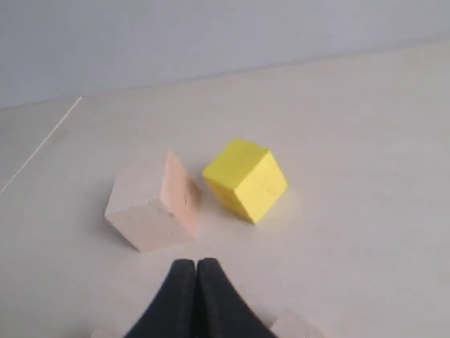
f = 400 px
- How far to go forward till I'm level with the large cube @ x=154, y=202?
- About 303 millimetres
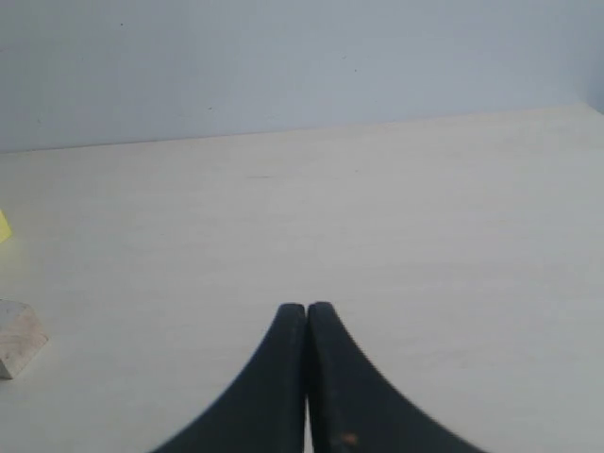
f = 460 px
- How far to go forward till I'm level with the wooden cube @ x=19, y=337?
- About 190 millimetres
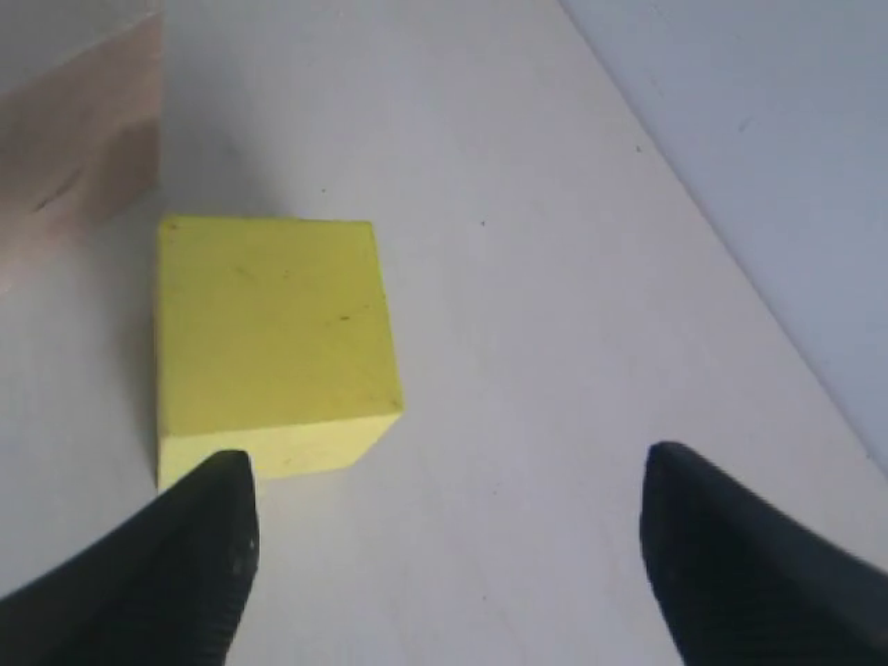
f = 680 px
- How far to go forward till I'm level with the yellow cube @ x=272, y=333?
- About 61 millimetres
